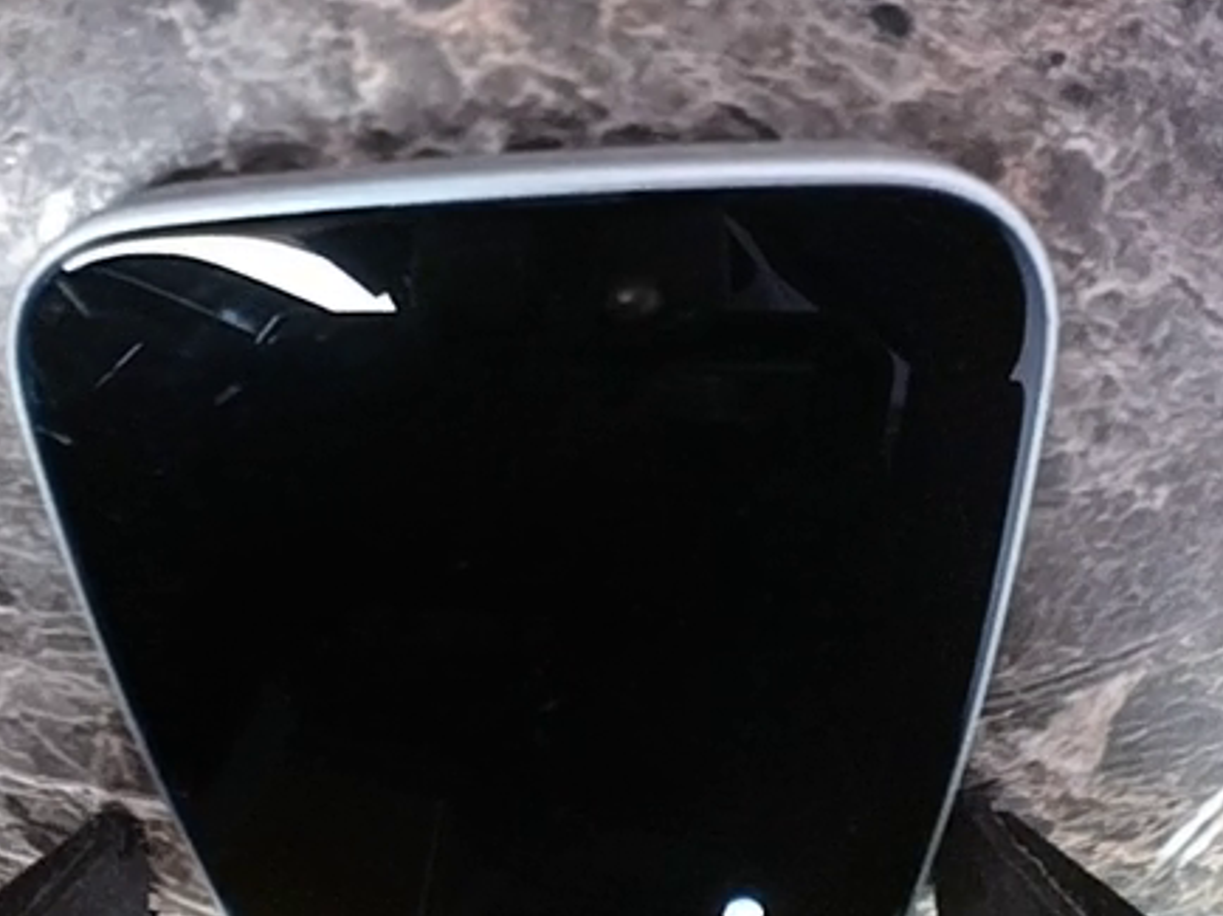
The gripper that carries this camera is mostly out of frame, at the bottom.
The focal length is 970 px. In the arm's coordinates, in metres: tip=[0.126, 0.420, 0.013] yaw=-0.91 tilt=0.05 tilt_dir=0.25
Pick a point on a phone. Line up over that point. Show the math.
Phone: pixel (539, 520)
Where the gripper would land: (552, 885)
Gap right in the image ≈ 0.000 m
Gap up in the image ≈ 0.049 m
Image right, in the arm's axes = (cos(yaw), sin(yaw)) = (cos(-0.91), sin(-0.91)) = (0.614, -0.790)
Image up, in the arm's axes = (-sin(yaw), cos(yaw)) = (0.790, 0.614)
Move = gap right · image right + gap up · image up = 0.000 · (0.614, -0.790) + 0.049 · (0.790, 0.614) = (0.039, 0.030) m
Goal = tip + move = (0.126, 0.420) + (0.039, 0.030) = (0.165, 0.450) m
Length of the move = √(0.039² + 0.030²) = 0.049 m
Already lined up (within 0.02 m)? 0.049 ≥ 0.02, so no
